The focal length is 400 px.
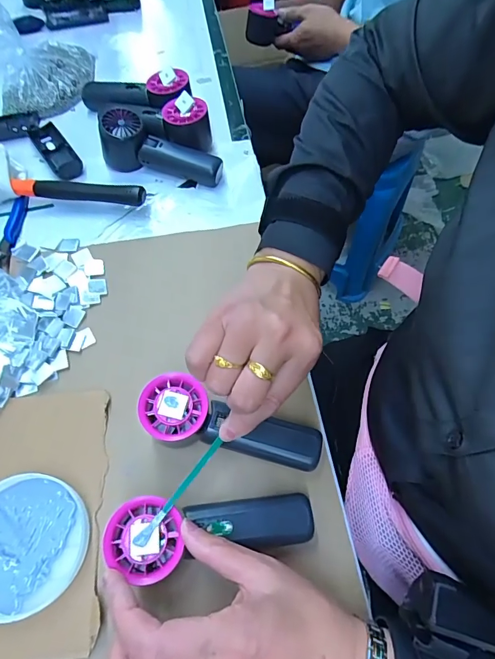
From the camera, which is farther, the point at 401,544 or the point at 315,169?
the point at 401,544

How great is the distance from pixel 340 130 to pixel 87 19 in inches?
24.89

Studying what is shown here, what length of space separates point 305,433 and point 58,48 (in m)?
0.660

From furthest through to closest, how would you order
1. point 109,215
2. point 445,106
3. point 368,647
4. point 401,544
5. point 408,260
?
1. point 408,260
2. point 109,215
3. point 401,544
4. point 445,106
5. point 368,647

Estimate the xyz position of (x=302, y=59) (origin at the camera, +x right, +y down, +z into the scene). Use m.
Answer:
(0.112, -0.557, 0.814)

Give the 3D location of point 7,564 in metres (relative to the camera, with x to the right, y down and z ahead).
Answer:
(-0.190, 0.186, 0.313)

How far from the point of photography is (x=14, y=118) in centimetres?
55.2

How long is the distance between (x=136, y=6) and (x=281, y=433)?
79.8 cm

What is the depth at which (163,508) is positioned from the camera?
0.956ft

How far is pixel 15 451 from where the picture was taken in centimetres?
36.0

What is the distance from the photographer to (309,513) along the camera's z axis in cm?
31.6

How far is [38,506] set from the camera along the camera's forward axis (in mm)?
333

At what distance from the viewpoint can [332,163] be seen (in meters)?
0.309

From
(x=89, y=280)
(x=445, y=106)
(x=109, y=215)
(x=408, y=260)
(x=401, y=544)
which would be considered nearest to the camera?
(x=445, y=106)

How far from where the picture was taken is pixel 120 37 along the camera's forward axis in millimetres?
669

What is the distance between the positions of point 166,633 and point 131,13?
884mm

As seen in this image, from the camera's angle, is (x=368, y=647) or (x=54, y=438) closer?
(x=368, y=647)

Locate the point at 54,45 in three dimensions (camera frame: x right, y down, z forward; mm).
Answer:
(-292, -428, 596)

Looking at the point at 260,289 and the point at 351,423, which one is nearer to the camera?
the point at 260,289

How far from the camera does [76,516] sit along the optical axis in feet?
1.088

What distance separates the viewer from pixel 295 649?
0.747 ft

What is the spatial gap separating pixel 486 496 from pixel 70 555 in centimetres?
30.5

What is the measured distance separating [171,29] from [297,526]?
2.621 feet
